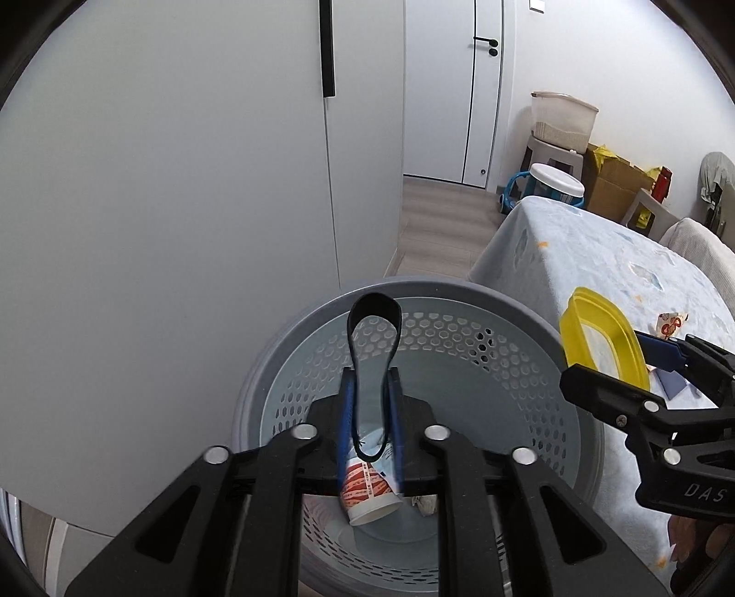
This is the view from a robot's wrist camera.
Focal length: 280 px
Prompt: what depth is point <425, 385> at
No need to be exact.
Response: 13 inches

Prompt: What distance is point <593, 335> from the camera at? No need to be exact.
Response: 9 inches

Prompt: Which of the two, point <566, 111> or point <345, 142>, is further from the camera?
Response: point <566, 111>

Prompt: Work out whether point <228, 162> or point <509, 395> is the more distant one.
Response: point <509, 395>

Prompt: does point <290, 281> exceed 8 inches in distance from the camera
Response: yes

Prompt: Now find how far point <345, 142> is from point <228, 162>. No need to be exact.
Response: 10 inches

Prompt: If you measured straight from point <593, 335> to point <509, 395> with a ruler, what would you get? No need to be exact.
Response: 4 inches

